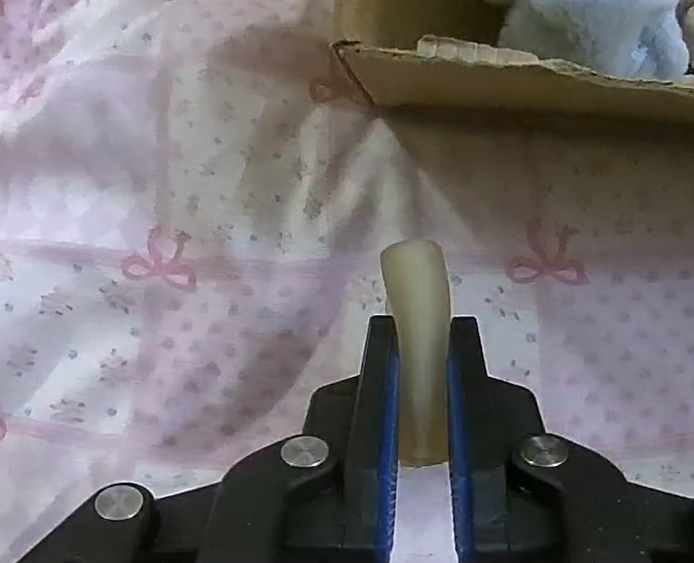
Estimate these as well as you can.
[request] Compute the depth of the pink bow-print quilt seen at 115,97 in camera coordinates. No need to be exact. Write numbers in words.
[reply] nineteen centimetres
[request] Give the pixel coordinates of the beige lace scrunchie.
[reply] no beige lace scrunchie in this image
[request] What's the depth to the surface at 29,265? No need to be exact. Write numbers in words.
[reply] nineteen centimetres
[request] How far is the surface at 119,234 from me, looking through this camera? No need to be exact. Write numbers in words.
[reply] nineteen centimetres
